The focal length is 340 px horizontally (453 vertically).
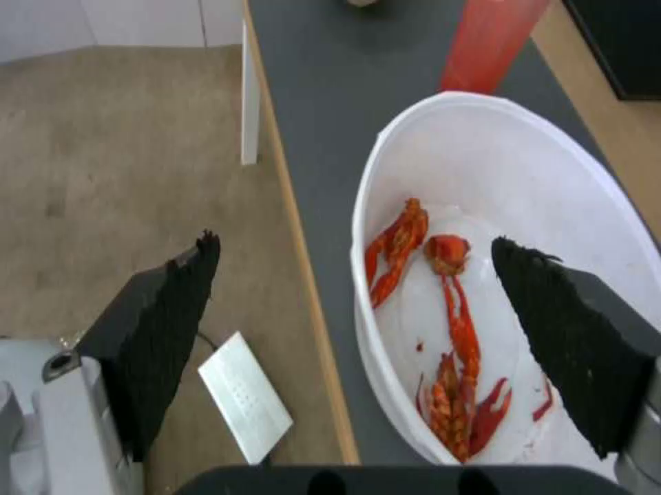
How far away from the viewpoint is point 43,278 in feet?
3.154

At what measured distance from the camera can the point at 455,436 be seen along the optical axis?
0.237 metres

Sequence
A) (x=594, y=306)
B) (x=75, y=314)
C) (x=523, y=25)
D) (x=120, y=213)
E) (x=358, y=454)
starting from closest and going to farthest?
(x=594, y=306), (x=358, y=454), (x=523, y=25), (x=75, y=314), (x=120, y=213)

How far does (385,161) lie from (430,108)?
48mm

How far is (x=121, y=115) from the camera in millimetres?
1190

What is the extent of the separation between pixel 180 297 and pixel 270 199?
1064 millimetres

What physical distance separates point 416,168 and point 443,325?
106mm

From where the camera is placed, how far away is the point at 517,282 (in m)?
0.110

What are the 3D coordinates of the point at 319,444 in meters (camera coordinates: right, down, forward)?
(-0.031, 0.401, 0.900)

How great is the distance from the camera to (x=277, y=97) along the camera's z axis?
35.9cm

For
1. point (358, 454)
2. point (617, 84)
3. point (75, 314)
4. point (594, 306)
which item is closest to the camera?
point (594, 306)

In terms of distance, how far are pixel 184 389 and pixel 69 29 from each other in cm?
110.3

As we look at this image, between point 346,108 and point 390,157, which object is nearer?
point 390,157

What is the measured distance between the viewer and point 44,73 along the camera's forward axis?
120.3 cm

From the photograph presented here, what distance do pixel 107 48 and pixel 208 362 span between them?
3.483 ft

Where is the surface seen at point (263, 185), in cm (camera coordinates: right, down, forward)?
(-23.3, -15.9, 115.3)

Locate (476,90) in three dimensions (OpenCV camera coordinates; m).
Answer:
(0.158, -0.128, 0.360)

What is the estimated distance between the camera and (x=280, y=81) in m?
0.367

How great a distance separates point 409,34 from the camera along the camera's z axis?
426mm

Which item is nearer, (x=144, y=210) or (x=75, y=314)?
(x=75, y=314)

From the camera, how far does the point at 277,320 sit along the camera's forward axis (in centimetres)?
100.1

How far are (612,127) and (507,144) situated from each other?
287mm

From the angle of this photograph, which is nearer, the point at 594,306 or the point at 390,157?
the point at 594,306
